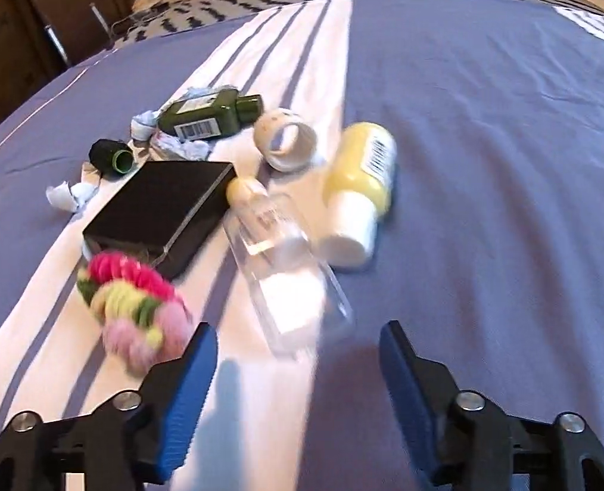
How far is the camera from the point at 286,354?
130 millimetres

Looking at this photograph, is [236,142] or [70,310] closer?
[70,310]

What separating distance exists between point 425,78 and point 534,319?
238 mm

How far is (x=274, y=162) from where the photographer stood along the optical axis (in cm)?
20.7

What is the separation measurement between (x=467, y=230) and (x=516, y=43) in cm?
35.9

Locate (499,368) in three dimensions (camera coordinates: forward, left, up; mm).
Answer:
(107, -68, -42)

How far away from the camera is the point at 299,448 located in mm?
104

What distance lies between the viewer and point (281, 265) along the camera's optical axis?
162 mm

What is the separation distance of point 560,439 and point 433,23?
0.505 meters

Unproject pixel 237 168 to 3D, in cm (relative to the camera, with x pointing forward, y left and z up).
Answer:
(23.2, 4.2, 5.0)

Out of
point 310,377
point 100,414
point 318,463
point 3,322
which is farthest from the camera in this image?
point 3,322

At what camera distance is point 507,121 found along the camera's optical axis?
0.705 feet

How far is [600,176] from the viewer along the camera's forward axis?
0.528ft

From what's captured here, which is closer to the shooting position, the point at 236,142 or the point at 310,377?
the point at 310,377

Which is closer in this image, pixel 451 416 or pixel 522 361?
pixel 451 416

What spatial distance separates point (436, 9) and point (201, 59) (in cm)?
37.7

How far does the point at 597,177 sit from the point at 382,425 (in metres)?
0.184

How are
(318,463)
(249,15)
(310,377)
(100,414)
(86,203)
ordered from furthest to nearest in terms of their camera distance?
(249,15), (86,203), (310,377), (318,463), (100,414)

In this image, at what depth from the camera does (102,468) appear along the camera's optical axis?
0.052 meters

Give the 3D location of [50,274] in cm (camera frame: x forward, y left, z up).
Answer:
(19.6, 16.2, -1.9)

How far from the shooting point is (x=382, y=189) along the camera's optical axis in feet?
0.522

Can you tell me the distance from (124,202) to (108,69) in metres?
0.580

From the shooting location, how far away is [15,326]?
168 millimetres
